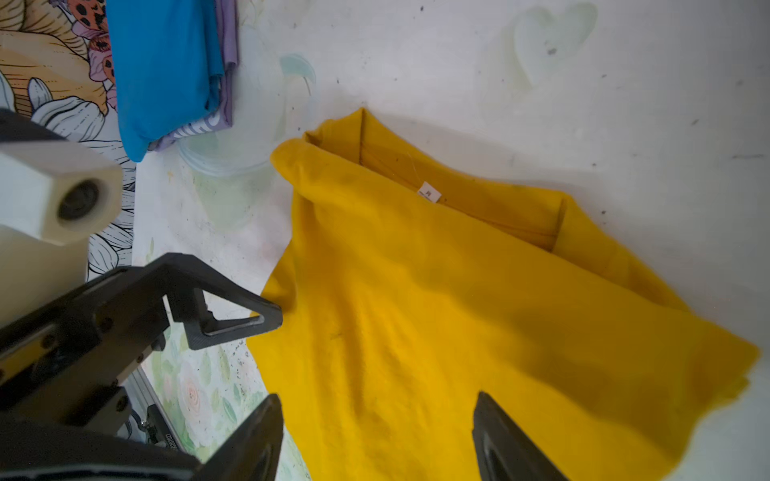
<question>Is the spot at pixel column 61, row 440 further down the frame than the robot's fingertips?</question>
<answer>Yes.</answer>
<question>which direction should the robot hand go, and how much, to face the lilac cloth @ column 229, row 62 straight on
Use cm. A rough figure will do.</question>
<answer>Left: 14 centimeters, then up: 13 centimeters.</answer>
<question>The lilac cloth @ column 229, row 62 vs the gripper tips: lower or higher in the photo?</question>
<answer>Higher.</answer>
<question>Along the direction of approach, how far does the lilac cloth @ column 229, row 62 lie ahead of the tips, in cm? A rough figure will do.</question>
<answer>Approximately 26 centimeters.</answer>
